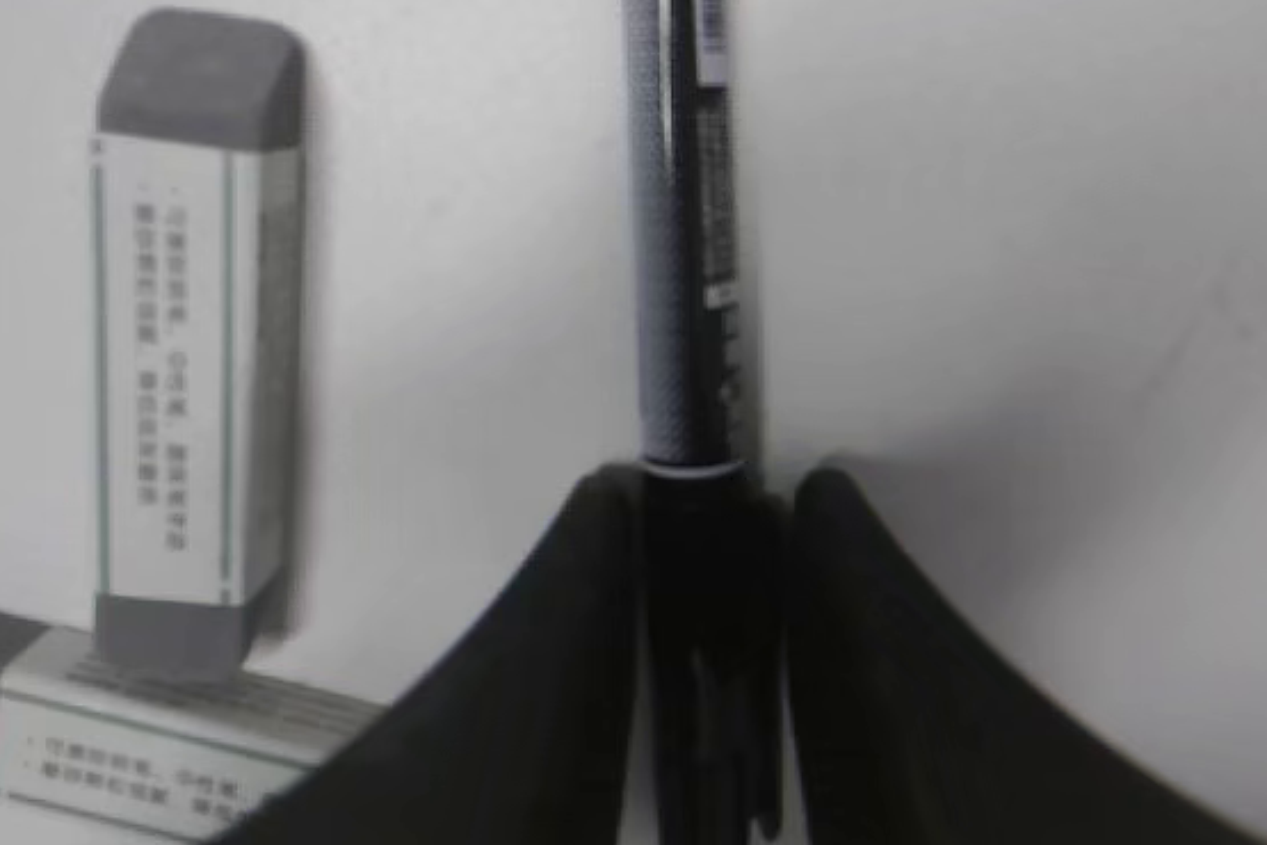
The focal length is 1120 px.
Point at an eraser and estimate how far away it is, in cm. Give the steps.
Location: (197, 151)
Edge pixels: (197, 12), (197, 679)
Size in the image = 679 − 12 = 667 px
Actual size ≈ 6.6 cm
Depth = focal length × actual size ÷ size in the image = 1120 × 6.6 ÷ 667 = 11.1 cm
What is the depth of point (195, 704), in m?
0.117
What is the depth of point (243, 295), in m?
0.105
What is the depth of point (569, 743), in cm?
8.1
